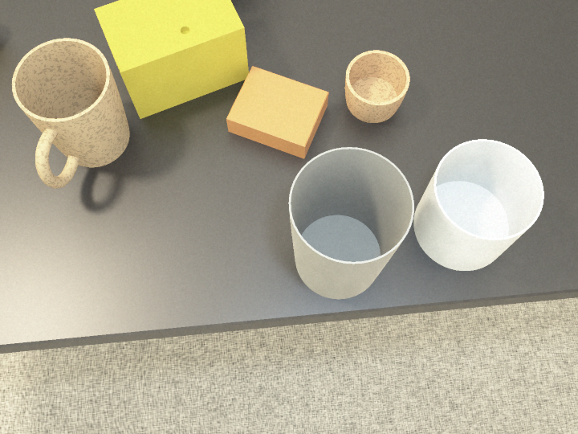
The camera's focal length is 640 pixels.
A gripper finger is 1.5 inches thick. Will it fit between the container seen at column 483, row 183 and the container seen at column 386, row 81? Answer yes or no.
Yes
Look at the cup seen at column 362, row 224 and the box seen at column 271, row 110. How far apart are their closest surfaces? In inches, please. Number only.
2.3
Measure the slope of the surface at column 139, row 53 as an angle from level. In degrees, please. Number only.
0
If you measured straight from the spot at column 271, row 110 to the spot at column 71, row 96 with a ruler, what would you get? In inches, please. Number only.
7.1
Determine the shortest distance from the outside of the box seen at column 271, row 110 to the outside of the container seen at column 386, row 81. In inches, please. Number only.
0.6
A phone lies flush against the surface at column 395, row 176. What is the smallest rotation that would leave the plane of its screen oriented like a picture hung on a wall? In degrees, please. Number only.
2
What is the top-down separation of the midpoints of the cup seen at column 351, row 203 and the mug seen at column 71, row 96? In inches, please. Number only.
9.8
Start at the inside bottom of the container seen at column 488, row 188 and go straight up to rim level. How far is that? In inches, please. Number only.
3.0
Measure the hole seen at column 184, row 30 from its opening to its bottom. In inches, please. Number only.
0.2
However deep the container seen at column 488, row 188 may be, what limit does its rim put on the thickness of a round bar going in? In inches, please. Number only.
3.1
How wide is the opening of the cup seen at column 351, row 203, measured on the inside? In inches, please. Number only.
3.2
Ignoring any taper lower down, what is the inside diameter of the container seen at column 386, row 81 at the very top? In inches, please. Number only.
2.0
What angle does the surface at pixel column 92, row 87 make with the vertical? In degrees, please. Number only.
5
